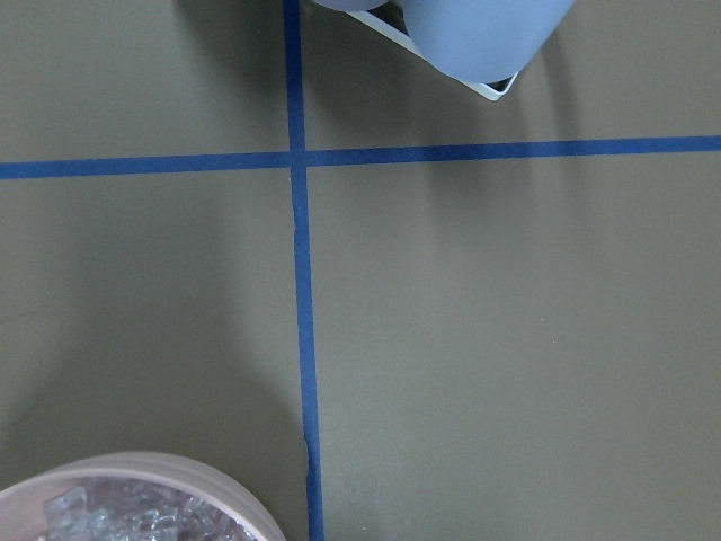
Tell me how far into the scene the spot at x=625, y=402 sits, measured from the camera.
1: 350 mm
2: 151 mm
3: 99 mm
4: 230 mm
1
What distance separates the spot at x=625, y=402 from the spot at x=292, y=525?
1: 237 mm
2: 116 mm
1
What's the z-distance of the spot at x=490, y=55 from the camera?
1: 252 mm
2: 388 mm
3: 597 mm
1
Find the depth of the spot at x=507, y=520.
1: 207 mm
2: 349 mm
2
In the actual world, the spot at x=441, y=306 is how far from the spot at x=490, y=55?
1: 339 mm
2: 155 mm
2
